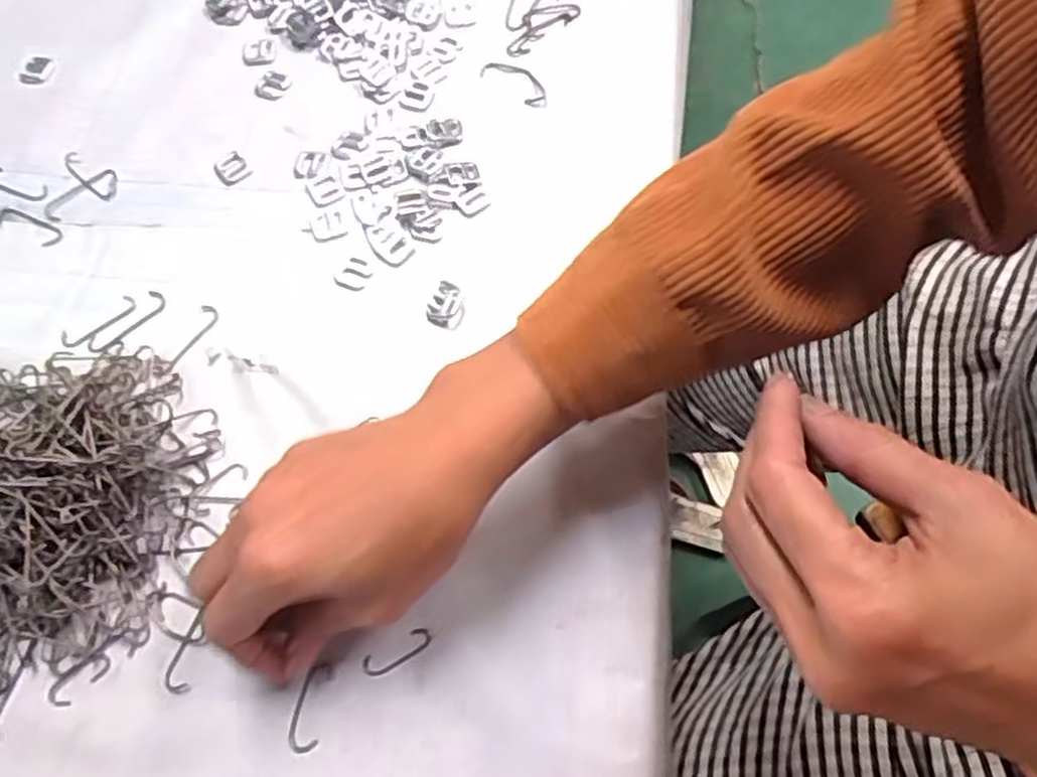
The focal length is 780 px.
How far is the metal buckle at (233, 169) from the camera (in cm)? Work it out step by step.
Edge pixels: (217, 178), (245, 159)
Actual span ≈ 1.8 cm
Apparent span = √((245 - 217)² + (178 - 159)²) = 34 px
Depth = focal length · actual span / apparent span = 780 · 1.8 / 34 = 41.3 cm
